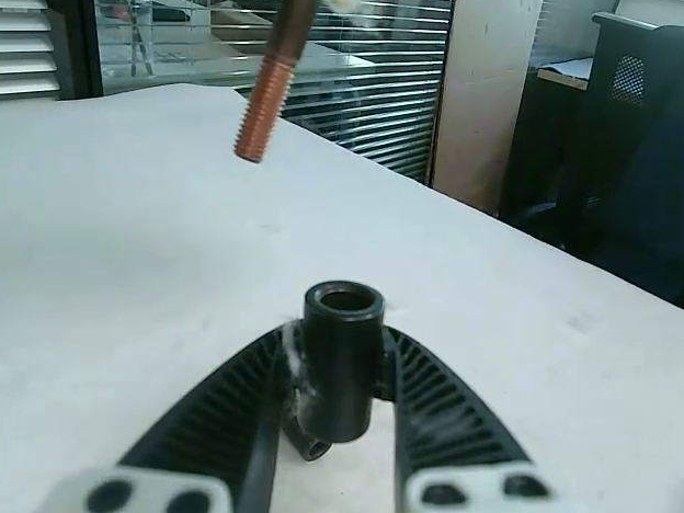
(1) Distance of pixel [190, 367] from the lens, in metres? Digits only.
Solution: 0.258
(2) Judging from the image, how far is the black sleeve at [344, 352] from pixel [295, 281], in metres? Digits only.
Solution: 0.219
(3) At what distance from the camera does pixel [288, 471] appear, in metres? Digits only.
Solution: 0.209
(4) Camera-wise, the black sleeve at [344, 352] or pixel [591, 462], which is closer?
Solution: black sleeve at [344, 352]
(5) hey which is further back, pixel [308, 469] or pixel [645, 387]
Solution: pixel [645, 387]
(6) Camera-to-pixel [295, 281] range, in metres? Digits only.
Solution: 0.332
